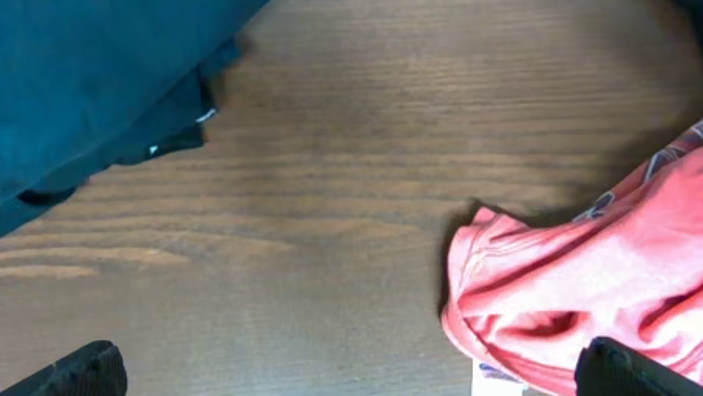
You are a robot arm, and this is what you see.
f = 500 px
the navy garment seen at (48, 17) left/right from fingers: Left 16.9 centimeters
the navy garment seen at (48, 17) approach depth from the gripper tips: 21.8 centimeters
